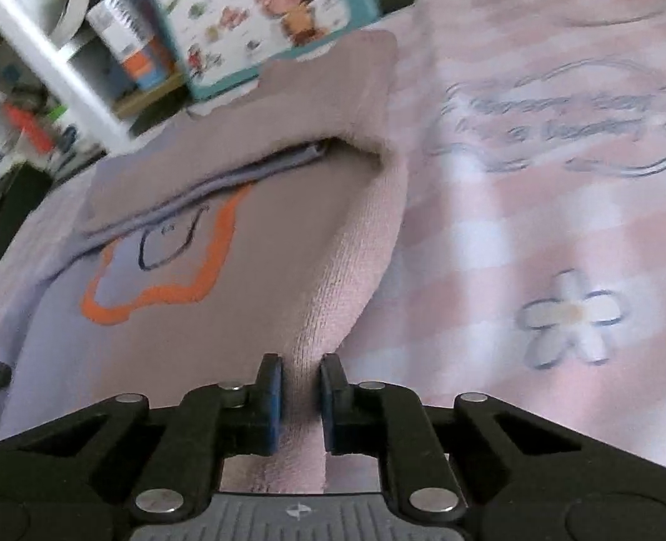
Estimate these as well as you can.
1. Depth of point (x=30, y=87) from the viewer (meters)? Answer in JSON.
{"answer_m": 0.732}
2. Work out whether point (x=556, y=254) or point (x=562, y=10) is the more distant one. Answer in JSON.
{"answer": "point (x=562, y=10)"}
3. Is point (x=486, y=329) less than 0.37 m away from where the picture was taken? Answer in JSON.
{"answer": true}
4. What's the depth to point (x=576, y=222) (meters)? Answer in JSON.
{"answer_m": 0.181}
